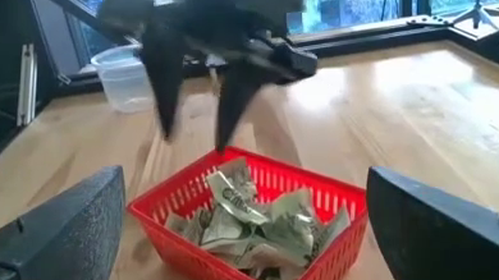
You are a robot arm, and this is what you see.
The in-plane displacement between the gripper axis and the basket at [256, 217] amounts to 2.3 cm to the right and 13.1 cm down.
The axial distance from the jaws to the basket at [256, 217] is 17.2 cm.
